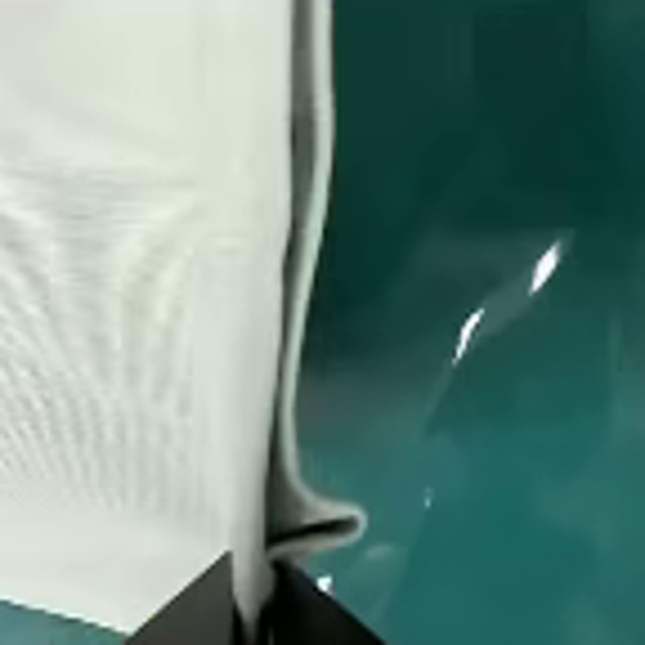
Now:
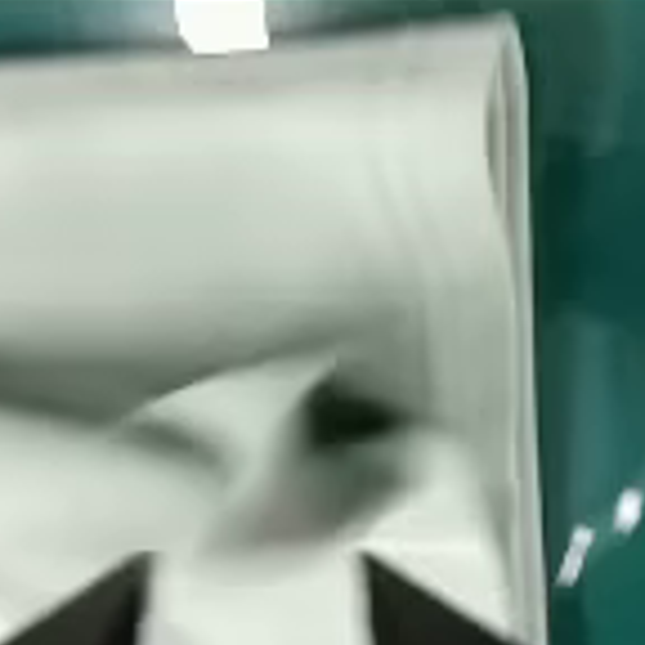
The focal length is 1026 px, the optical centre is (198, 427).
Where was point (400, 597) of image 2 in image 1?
on the gripper
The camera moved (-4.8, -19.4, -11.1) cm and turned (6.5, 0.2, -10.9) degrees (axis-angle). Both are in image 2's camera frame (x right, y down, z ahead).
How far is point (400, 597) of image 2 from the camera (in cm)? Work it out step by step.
Match in image 1: it moves with the camera, so can't triangulate
Depth by eye: about 15.4 cm
